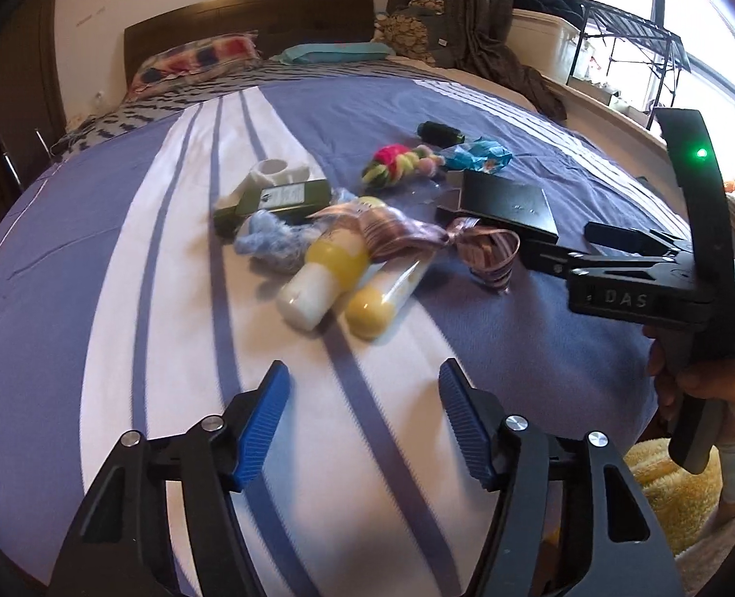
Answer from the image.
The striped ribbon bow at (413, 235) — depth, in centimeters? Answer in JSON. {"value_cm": 13.9}
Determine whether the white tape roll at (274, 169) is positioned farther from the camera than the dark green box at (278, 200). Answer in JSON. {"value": true}
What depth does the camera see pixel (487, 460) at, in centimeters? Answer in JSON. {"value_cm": 6.4}
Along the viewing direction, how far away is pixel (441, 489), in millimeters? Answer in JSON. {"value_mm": 96}
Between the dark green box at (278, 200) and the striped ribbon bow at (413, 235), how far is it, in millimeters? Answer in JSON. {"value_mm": 93}
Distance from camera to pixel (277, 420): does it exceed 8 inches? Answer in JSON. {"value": false}
